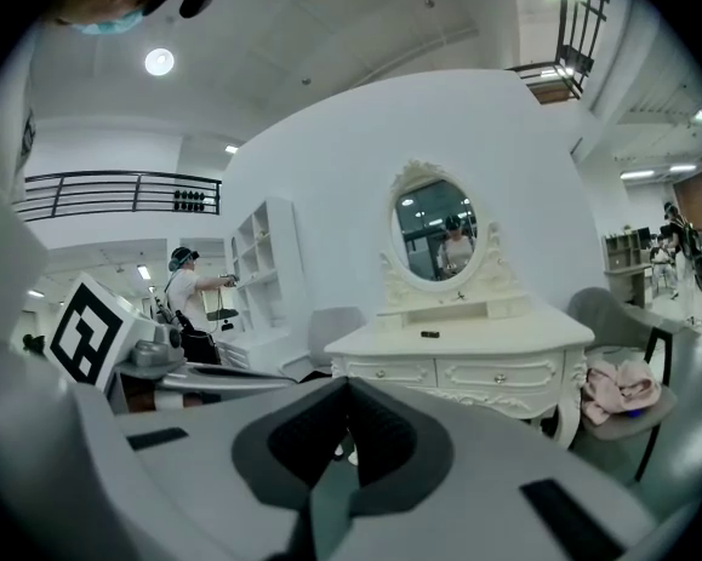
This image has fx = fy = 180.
How much distance separates the camera from point column 283, row 239? No need to be exact.
About 1.4 m.
How much distance separates the camera from point column 201, row 188? No need to be exact.
About 3.1 m.
How much distance separates the camera from point column 296, row 343? No need to be exact.
About 1.3 m.
How much distance separates the camera from point column 226, row 355? No need to be exact.
About 1.5 m.
How much distance separates the camera from point column 444, row 248? No need to be exact.
About 0.9 m.
How much distance separates the camera from point column 464, row 161? No need to be exact.
About 0.7 m.
Say how far point column 201, row 188 is from point column 285, row 199. No need to be exact.
About 3.2 m.
